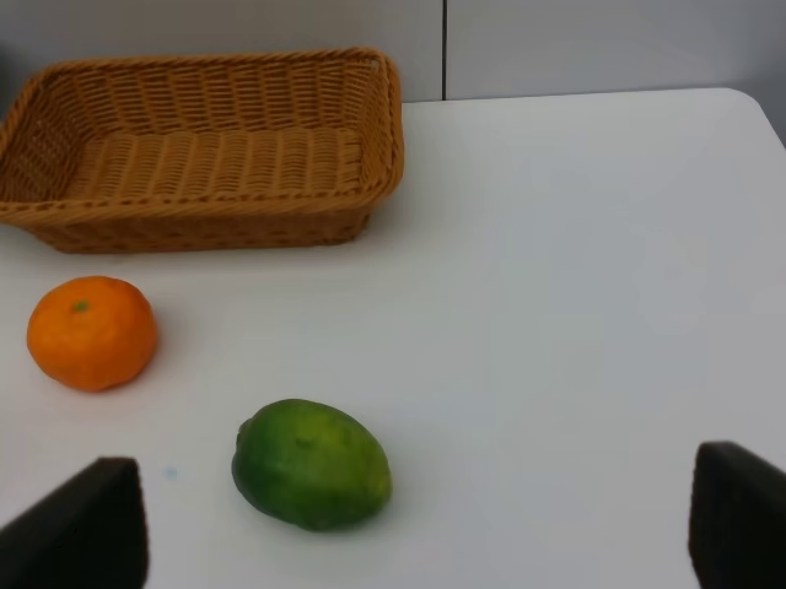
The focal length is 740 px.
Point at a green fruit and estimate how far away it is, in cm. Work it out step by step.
Position in the image: (312, 464)
Endpoints: (236, 441), (390, 492)
Span in the image = sqrt((390 - 236)^2 + (492 - 441)^2) = 162 px
Real span ≈ 8.4 cm
Distance = focal length * real span / span in the image = 740 * 8.4 / 162 = 38.4 cm
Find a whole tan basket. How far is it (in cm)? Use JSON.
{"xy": [203, 147], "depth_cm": 63.5}
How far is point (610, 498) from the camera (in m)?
0.41
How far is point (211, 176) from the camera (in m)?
0.60
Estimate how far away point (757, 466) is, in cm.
10.5
